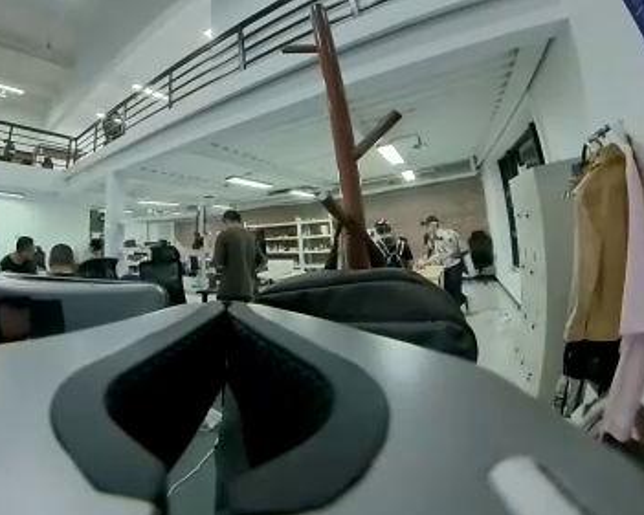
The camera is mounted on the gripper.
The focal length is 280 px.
1. How much distance separates the camera from pixel column 325, row 59 in centimetres?
38 cm
2. what is distance of pixel column 155, row 0 to the camera
(in centimetres)
244 cm
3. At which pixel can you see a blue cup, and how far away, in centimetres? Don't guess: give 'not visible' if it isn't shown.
not visible
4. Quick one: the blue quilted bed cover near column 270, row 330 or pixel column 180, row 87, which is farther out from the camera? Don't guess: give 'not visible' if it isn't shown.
not visible
